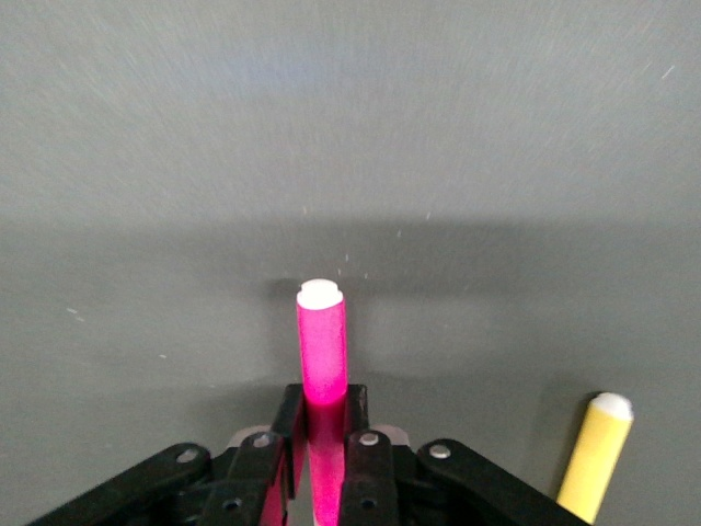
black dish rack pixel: No black dish rack in view.
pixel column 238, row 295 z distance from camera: 6 inches.
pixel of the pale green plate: No pale green plate in view.
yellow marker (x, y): column 594, row 452
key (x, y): Not in the image.
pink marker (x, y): column 322, row 363
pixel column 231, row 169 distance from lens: 6 inches.
